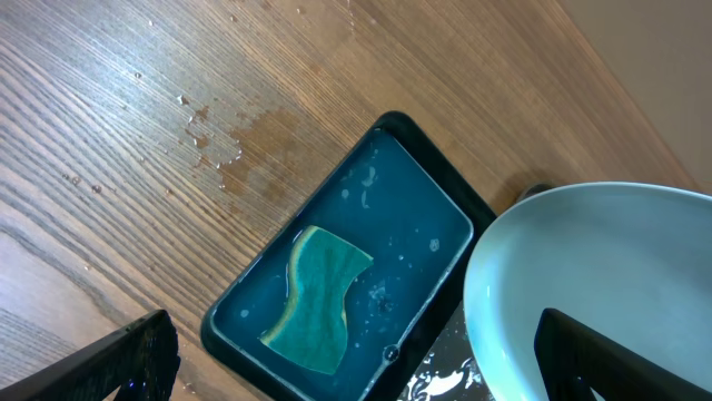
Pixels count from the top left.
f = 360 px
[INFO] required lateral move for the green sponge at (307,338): Left
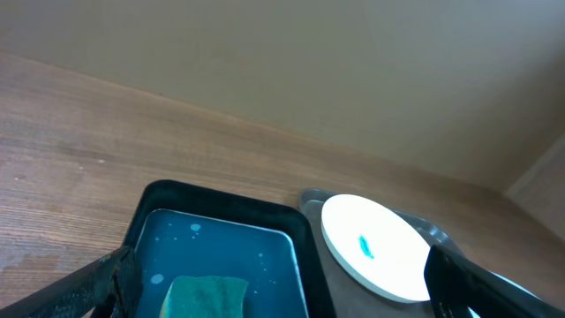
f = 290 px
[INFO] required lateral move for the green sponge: Left
